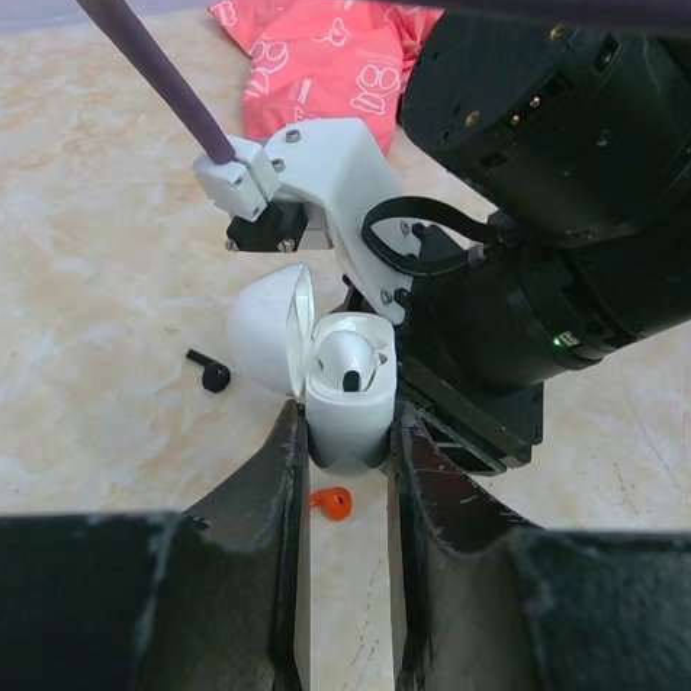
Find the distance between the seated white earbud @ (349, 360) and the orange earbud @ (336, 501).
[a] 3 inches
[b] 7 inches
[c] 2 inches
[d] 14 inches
[b]
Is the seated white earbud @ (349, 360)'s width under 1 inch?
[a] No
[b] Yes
[b]
